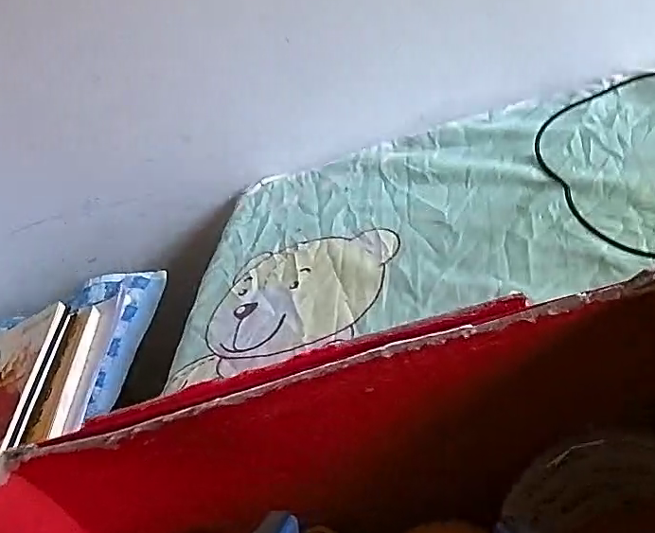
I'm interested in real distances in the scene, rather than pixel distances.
### What is the distance between the spot at pixel (111, 115) and the spot at pixel (20, 44), measured point to point?
118 mm

### Depth to the spot at pixel (1, 7), please.
585 mm

### How far is the spot at pixel (504, 359) away from the spot at pixel (525, 453)?
54 mm

### Of the spot at pixel (504, 359) and the spot at pixel (403, 170), which one is farther from the camera?
the spot at pixel (403, 170)

### How far off is the spot at pixel (268, 372) from whoever took this picture?
249 mm

### Of the spot at pixel (111, 115) and the spot at pixel (525, 453), which one is farther from the camera?
the spot at pixel (111, 115)

